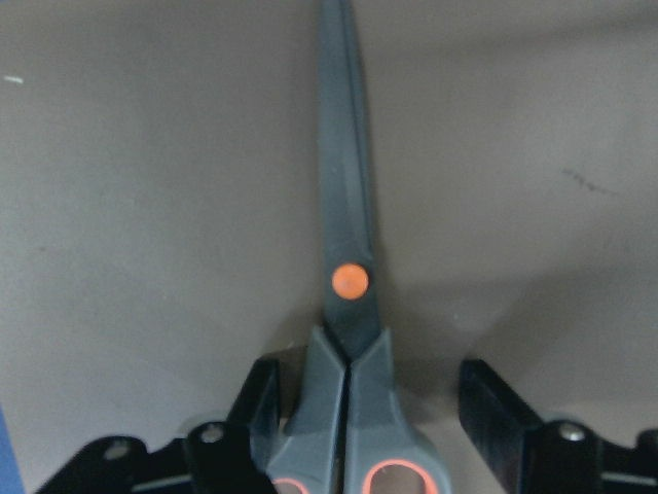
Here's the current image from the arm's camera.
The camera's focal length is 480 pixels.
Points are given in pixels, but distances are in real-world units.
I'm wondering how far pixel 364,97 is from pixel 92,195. Estimated: 8.2 cm.
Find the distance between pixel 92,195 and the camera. Pixel 92,195 sits about 13.6 cm away.
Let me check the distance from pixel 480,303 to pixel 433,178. ~3.9 cm
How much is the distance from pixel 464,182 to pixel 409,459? My estimate is 7.9 cm.
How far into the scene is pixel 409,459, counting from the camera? 13.3 cm, roughly.
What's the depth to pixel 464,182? About 13.3 cm from the camera.
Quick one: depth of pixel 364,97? 12.9 cm, roughly.
